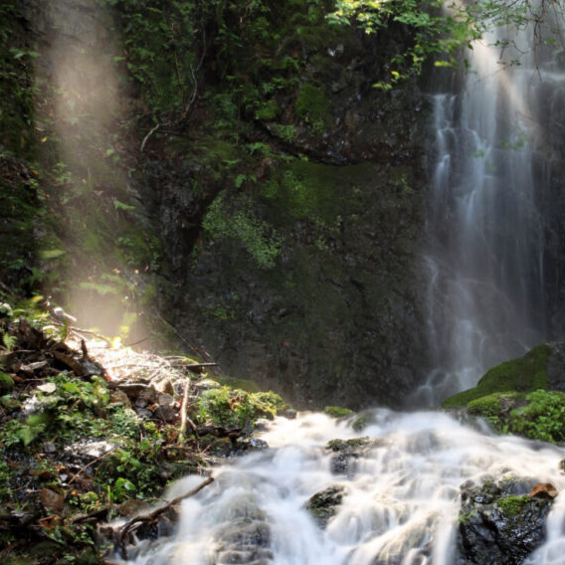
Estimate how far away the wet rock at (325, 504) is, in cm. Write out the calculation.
Opposite edges: (342, 486), (315, 519)
Actual span ≈ 29.3 cm
Span in pixels = sqrt((342 - 315)^2 + (519 - 486)^2) = 43 px
Focal length ≈ 730 px
Distance = focal length * actual span / span in pixels = 730 * 29.3 / 43 = 497.4 cm
